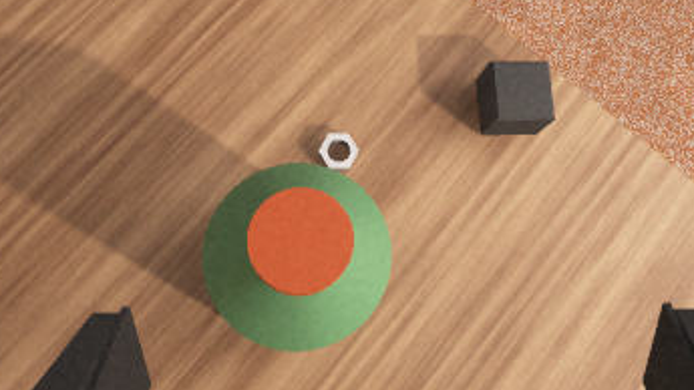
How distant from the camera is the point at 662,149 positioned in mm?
1114

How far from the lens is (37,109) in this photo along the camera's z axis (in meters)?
0.342

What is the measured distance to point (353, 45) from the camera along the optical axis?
360 mm

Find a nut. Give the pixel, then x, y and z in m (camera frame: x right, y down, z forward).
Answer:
(338, 141), at (-0.004, -0.025, 0.346)

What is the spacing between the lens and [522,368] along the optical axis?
1.109 ft

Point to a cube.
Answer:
[515,97]

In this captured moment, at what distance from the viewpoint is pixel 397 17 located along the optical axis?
1.197 ft

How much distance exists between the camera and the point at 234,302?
0.236 metres

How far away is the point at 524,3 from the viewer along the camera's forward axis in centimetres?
114.0

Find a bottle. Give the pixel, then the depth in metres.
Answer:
(296,258), 0.209 metres

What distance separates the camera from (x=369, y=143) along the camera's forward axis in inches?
13.85
